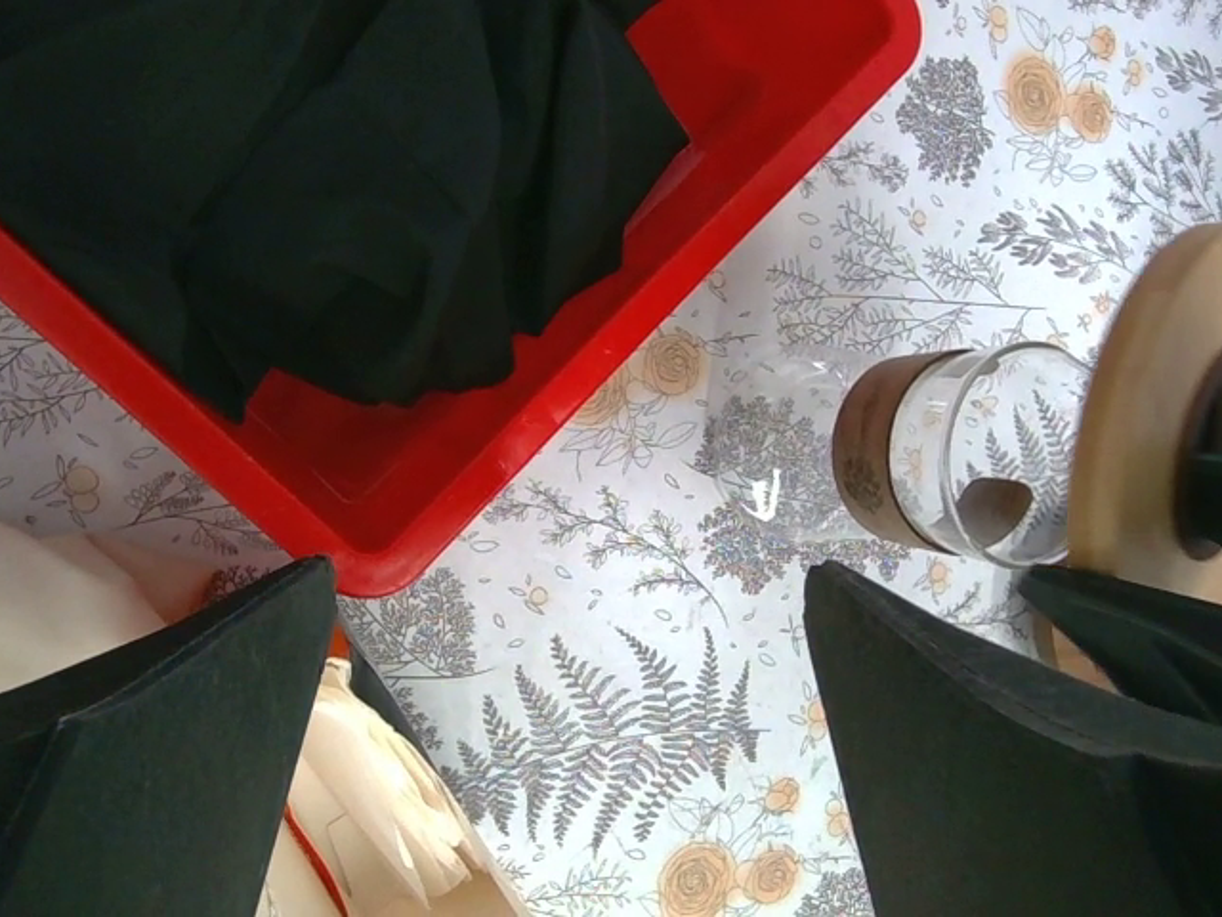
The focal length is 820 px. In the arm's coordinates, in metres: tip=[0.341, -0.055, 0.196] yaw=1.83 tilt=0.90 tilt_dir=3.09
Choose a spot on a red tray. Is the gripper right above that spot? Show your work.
Red tray: pixel (400, 516)
Spot straight below the gripper: (447, 520)
Gap right in the picture ≈ -0.011 m
Gap up in the picture ≈ 0.000 m
Picture right, in the arm's axes = (cos(yaw), sin(yaw)) = (cos(1.83), sin(1.83)) = (-0.256, 0.967)
Picture up, in the arm's axes = (-sin(yaw), cos(yaw)) = (-0.967, -0.256)
Move = gap right × picture right + gap up × picture up = -0.011 × (-0.256, 0.967) + 0.000 × (-0.967, -0.256) = (0.003, -0.011) m
New position = tip + move = (0.341, -0.055) + (0.003, -0.011) = (0.344, -0.066) m
Distance to move = √(0.003² + (-0.011)²) = 0.011 m
Lined up (within 0.02 m)? 0.011 < 0.02, so yes
